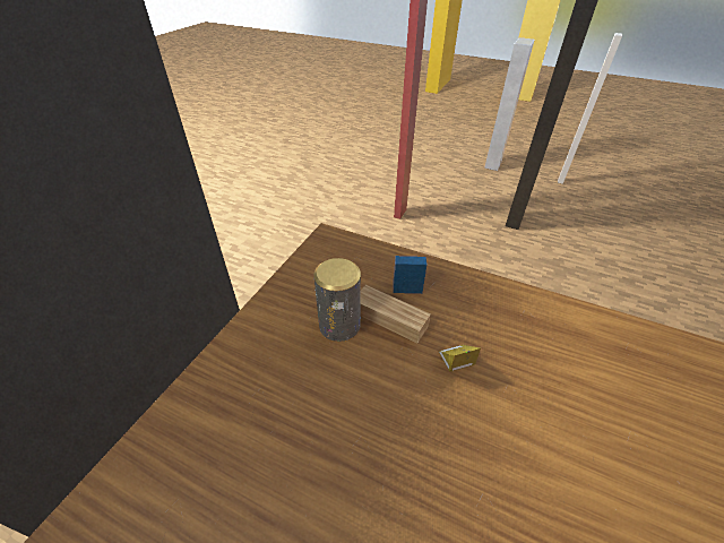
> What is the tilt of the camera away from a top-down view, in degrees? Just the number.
47
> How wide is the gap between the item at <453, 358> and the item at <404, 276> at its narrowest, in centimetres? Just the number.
11.8
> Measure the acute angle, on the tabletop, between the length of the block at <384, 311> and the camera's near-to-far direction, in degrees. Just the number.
58
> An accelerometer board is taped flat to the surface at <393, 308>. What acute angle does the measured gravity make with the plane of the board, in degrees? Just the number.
90
